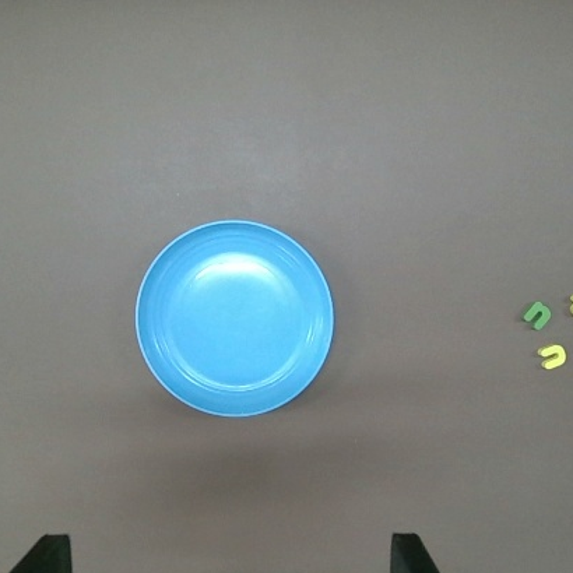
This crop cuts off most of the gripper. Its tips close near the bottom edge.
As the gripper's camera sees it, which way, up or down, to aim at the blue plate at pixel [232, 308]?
up

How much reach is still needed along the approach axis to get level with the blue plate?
15.7 inches

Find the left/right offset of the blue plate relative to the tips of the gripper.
1.0 inches to the left

